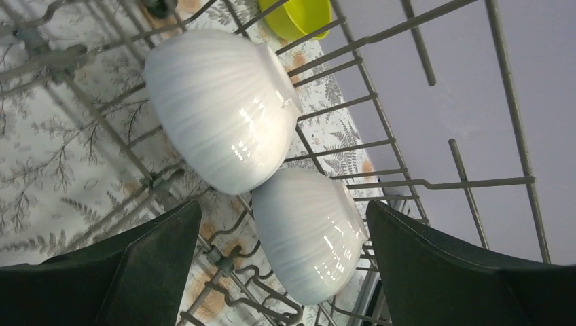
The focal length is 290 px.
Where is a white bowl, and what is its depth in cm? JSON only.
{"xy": [225, 100], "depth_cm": 15.7}
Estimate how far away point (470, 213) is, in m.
0.620
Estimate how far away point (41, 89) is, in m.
0.197
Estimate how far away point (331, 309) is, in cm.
41.6
